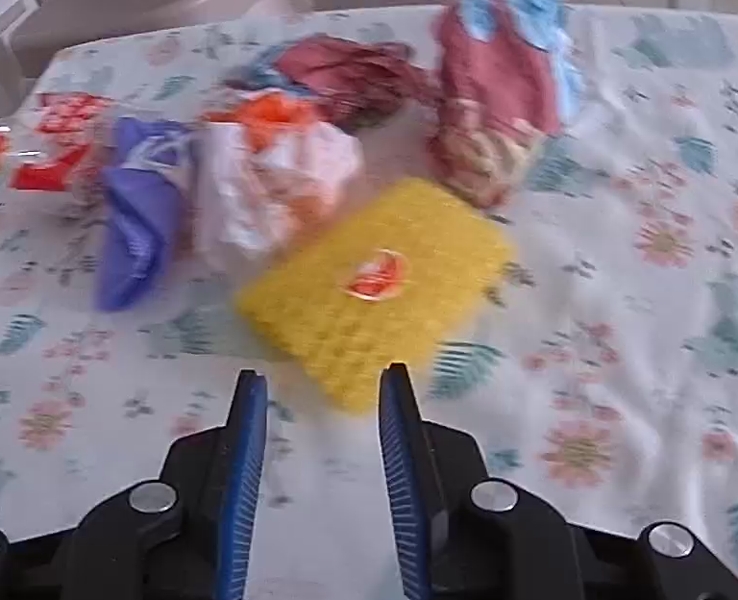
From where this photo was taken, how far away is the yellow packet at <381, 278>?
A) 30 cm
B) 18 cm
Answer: B
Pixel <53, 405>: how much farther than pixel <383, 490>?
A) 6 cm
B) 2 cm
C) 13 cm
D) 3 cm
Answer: D
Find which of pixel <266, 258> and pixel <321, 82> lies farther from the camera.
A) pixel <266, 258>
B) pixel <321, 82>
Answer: B
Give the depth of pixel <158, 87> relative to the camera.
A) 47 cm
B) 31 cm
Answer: B
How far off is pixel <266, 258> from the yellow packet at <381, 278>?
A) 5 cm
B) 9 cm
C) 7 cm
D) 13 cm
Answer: A
